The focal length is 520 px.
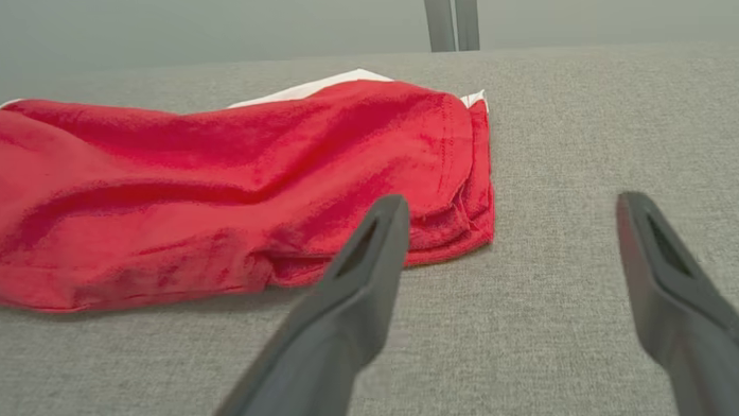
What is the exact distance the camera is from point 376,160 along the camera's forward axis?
0.919 feet

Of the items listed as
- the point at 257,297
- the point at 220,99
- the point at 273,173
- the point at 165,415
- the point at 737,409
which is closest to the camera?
the point at 737,409

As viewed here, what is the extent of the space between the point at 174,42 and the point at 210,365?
0.736 m

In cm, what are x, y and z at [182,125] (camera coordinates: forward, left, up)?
(30.6, 9.7, 4.5)

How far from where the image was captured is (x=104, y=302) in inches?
10.22

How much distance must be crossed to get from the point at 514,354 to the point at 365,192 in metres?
0.106

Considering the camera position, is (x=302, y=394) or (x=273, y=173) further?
(x=273, y=173)

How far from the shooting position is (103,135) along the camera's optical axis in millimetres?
323

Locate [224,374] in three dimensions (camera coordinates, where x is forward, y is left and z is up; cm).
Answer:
(23.1, 5.5, -6.5)

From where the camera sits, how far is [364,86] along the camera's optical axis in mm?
309

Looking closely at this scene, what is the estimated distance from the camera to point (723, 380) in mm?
61

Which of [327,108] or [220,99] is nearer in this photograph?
[327,108]

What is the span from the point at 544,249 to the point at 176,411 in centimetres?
16.4

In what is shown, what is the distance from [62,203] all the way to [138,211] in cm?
3.1

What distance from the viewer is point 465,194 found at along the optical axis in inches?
10.39

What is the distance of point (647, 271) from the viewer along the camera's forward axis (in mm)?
79

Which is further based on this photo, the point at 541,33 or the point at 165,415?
the point at 541,33

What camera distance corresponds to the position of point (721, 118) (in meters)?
0.296

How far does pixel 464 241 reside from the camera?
24.3cm

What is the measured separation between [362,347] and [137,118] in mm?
269

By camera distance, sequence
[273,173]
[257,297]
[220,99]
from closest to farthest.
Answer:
[257,297] → [273,173] → [220,99]

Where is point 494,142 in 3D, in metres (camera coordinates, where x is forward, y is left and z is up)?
(0.314, -0.076, 0.040)

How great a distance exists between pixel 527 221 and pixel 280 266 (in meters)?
0.117
